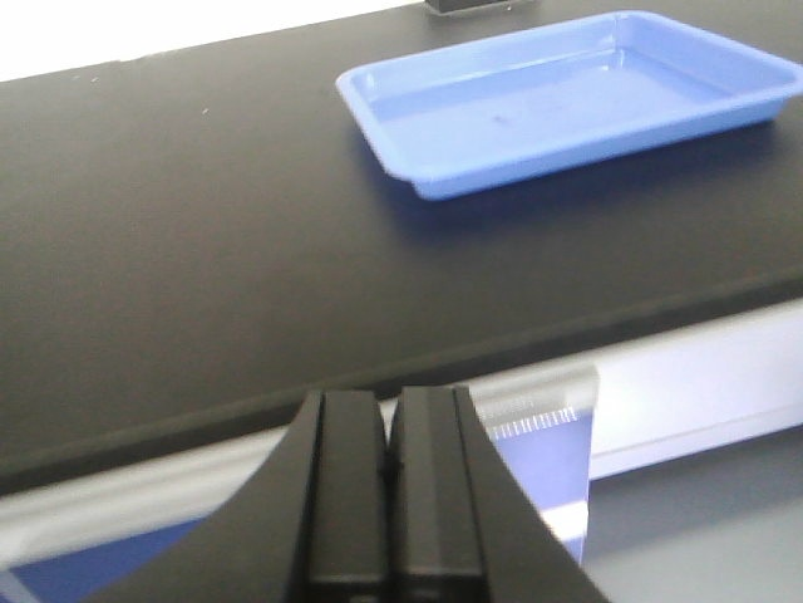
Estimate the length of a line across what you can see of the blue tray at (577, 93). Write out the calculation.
Actual span ≈ 32.4 cm
Opposite edges: (368, 139), (765, 53)
Apparent span = √((765 - 368)² + (139 - 53)²) = 406 px
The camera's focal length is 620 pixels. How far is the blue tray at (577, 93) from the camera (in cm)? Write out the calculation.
Depth = focal length × actual span / apparent span = 620 × 32.4 / 406 = 49.5 cm
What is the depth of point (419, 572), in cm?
7.1
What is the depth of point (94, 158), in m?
0.585
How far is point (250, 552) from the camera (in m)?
0.070
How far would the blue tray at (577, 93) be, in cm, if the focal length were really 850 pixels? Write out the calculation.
Depth = focal length × actual span / apparent span = 850 × 32.4 / 406 = 67.8 cm
